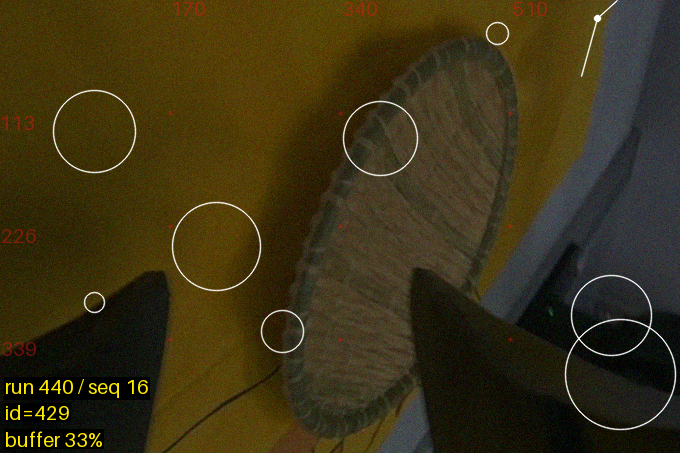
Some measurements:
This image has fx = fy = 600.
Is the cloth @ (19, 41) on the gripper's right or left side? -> left
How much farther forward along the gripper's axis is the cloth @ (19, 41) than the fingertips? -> approx. 1.3 centimetres
